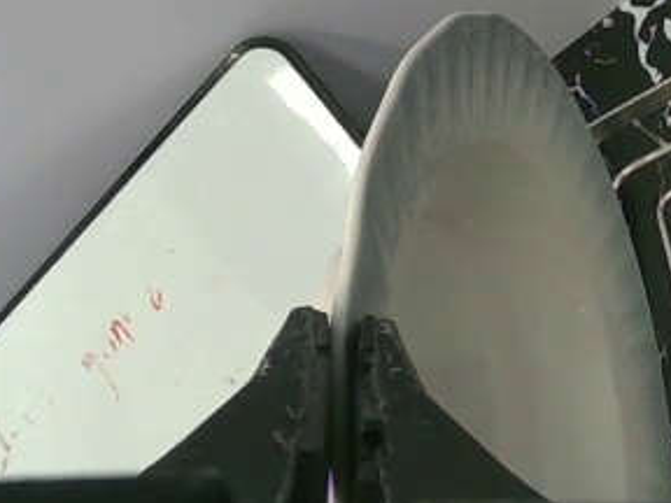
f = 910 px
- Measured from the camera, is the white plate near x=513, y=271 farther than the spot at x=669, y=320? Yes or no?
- No
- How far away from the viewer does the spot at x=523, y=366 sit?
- 237 mm
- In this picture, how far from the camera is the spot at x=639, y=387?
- 272 mm
